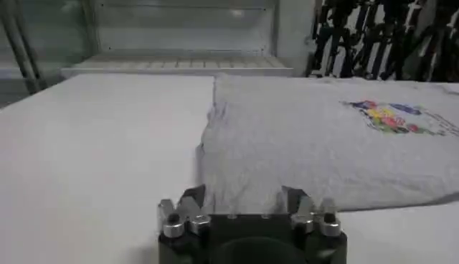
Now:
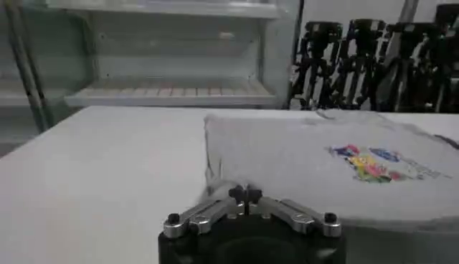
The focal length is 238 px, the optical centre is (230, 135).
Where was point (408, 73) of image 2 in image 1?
[443, 44]
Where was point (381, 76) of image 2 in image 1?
[410, 48]
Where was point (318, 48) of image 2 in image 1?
[341, 14]
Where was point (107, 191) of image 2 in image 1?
[89, 163]
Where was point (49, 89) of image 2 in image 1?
[43, 61]
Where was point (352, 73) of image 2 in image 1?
[378, 44]
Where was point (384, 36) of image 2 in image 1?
[416, 3]
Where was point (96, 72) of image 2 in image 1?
[97, 46]
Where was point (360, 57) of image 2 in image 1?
[388, 25]
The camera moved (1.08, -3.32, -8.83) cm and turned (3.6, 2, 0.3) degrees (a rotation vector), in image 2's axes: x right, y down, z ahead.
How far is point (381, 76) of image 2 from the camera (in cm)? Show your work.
In image 1: (410, 48)
Lens distortion: small
Corrected for the turn = (410, 48) rotated by (-3.6, -2, -0.3) degrees = (393, 66)
Parallax in x = 393 - 381 = 12 px
Pixels from centre = 393 - 230 = 163 px
Depth = (focal length * move right - pixels from centre * move ahead) / parallax = (238 * 1.08 - 163 * (-8.83)) / 12 = (257.04 - (-1439.29)) / 12 = 1696.33 / 12 = 141.4 cm
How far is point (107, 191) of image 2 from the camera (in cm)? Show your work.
In image 1: (89, 163)
Lens distortion: small
Corrected for the turn = (89, 163) rotated by (-3.6, -2, -0.3) degrees = (76, 180)
Parallax in x = 76 - 107 = -31 px
Pixels from centre = 76 - 230 = -154 px
Depth = (focal length * move right - pixels from centre * move ahead) / parallax = (238 * 1.08 - (-154) * (-8.83)) / (-31) = (257.04 - 1359.82) / (-31) = -1102.78 / (-31) = 35.6 cm
